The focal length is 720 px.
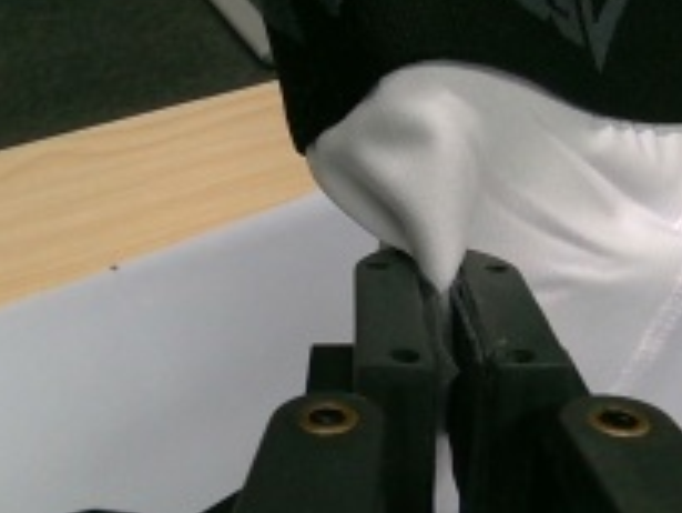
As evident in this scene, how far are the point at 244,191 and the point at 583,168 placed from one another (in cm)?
21.1

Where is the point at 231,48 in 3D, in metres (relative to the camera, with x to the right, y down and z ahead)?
(-0.219, -0.418, 1.498)

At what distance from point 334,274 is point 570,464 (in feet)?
0.70

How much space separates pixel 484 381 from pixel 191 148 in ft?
0.94

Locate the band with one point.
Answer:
(673, 1)

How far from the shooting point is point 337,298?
27.1 cm

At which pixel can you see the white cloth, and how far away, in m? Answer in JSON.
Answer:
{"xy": [407, 184], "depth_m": 0.107}

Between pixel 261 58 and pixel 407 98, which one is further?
pixel 261 58

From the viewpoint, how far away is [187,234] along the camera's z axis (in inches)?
12.21

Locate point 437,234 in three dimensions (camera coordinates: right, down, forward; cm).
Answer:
(1.4, -0.3, 10.7)

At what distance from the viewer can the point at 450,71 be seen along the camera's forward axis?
0.431 ft

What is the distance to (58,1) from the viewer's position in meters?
1.51

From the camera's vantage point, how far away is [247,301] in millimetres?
264

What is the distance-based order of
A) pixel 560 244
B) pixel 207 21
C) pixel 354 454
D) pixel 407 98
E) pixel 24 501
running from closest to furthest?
pixel 354 454 < pixel 407 98 < pixel 560 244 < pixel 24 501 < pixel 207 21

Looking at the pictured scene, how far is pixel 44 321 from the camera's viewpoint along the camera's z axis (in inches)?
9.70

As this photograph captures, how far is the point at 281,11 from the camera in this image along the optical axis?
0.13 m

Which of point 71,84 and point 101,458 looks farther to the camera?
point 71,84

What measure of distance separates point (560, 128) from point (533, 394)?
8.0cm

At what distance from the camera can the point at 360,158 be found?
11.3cm
